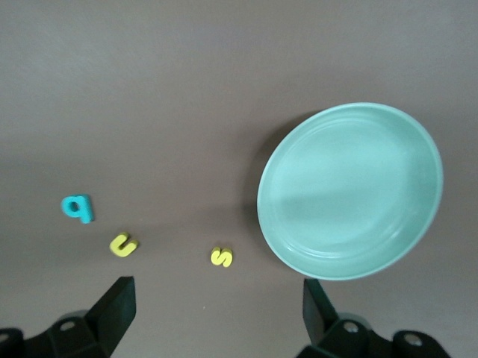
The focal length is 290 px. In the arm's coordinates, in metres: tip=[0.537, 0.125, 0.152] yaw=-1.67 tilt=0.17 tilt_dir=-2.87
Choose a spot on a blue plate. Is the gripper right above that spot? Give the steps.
Blue plate: pixel (351, 186)
Going straight down, the gripper lands at: (220, 195)
Gap right in the picture ≈ 0.146 m
Gap up in the picture ≈ 0.006 m
Picture right, in the arm's axes = (cos(yaw), sin(yaw)) = (cos(-1.67), sin(-1.67)) = (-0.099, -0.995)
Picture up, in the arm's axes = (-sin(yaw), cos(yaw)) = (0.995, -0.099)
Move = gap right × picture right + gap up × picture up = 0.146 × (-0.099, -0.995) + 0.006 × (0.995, -0.099) = (-0.008, -0.146) m
New position = tip + move = (0.537, 0.125) + (-0.008, -0.146) = (0.529, -0.021) m
Distance to move = √((-0.008)² + (-0.146)²) = 0.146 m
Lined up (within 0.02 m)? 0.146 ≥ 0.02, so no
